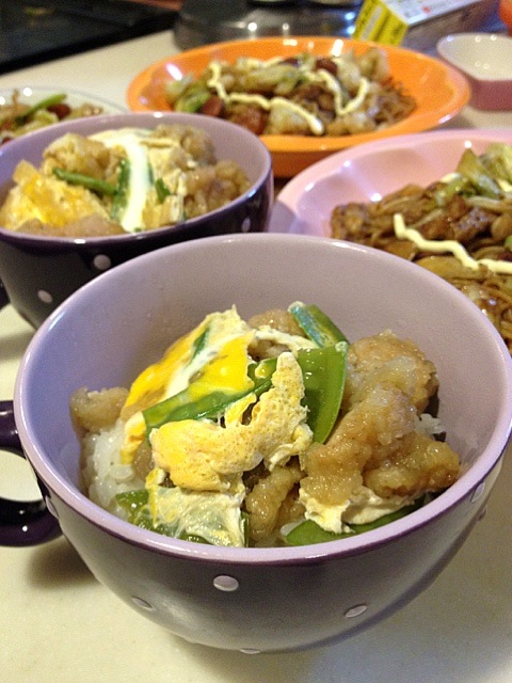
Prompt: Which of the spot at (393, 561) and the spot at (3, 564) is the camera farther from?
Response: the spot at (3, 564)

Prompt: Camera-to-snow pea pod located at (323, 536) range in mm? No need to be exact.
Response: about 274 mm

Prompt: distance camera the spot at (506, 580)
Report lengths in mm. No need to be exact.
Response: about 320 mm

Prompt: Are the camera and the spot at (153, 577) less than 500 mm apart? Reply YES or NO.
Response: YES

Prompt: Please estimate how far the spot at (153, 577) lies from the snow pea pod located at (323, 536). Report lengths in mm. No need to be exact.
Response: about 48 mm

